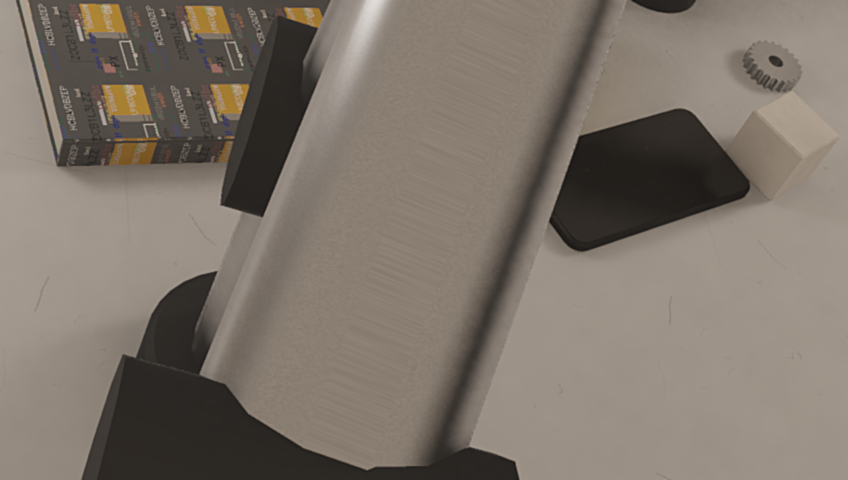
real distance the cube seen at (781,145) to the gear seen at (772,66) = 4.7 inches
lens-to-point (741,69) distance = 45.3 inches
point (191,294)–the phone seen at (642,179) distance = 13.2 inches
